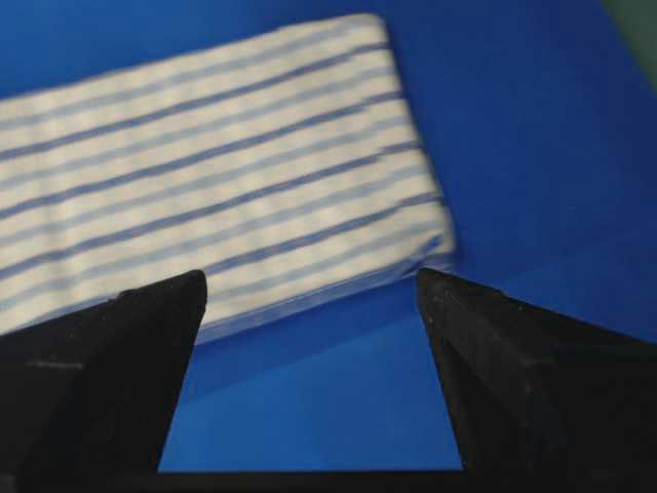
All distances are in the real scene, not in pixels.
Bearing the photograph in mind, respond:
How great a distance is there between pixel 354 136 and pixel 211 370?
0.124m

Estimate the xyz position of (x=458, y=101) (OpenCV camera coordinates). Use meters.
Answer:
(0.064, -0.074, 0.320)

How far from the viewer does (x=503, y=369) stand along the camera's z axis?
10.0 cm

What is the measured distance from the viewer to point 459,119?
0.317 m

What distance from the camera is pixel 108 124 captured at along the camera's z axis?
31.0 cm

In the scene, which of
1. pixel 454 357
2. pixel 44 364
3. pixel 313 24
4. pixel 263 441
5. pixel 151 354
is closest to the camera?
pixel 44 364

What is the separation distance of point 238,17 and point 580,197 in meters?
0.188

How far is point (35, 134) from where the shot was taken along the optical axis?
307 mm

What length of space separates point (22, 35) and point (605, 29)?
0.292 meters

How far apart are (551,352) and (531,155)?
235mm

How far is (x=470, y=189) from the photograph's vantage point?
304mm

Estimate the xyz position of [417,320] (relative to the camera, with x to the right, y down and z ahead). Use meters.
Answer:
(0.039, 0.027, 0.282)

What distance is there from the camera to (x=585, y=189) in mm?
304

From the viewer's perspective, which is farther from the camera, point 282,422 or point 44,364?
point 282,422

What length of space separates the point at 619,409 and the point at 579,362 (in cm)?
1.2

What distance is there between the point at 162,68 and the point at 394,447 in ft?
0.672

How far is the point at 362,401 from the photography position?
0.270m

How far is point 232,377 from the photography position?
0.272m

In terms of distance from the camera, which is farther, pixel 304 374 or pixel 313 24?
pixel 313 24

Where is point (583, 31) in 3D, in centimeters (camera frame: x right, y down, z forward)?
(13.0, -11.3, 33.5)

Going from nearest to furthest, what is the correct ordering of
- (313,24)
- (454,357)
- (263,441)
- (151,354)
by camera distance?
(151,354) → (454,357) → (263,441) → (313,24)

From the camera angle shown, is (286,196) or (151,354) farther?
(286,196)

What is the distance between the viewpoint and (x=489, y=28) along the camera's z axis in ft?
1.101
